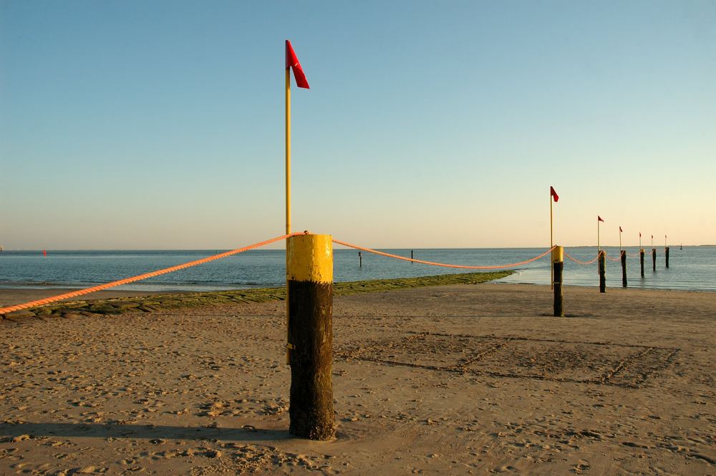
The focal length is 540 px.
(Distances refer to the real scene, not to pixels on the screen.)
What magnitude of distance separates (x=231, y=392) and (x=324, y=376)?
1.56 meters

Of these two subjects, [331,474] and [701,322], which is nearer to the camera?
[331,474]

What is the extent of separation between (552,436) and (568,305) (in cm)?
1170

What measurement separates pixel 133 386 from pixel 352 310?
27.0 ft

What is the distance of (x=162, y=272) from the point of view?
12.8 feet

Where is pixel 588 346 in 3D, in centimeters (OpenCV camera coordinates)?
(339, 159, 788)

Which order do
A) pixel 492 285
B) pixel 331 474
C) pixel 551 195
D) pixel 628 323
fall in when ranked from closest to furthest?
pixel 331 474 < pixel 628 323 < pixel 551 195 < pixel 492 285

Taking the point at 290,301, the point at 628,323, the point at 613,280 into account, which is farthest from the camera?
the point at 613,280

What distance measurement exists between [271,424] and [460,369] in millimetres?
2814

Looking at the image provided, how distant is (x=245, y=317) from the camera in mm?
11664

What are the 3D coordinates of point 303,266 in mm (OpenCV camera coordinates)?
(-410, 214, 4008)

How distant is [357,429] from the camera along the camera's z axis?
165 inches

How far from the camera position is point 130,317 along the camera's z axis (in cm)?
1120

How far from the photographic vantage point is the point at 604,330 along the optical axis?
31.7ft

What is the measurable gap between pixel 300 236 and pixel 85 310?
9.77m

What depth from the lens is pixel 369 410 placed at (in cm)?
468

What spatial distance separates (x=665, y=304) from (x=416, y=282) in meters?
12.7

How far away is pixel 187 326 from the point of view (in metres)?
10.1

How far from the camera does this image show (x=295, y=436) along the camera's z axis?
3938mm

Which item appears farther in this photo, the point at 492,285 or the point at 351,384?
the point at 492,285

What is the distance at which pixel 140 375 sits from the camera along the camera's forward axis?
228 inches

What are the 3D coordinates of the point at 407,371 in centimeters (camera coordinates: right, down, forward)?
(58, 155, 621)

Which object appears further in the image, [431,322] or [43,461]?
[431,322]
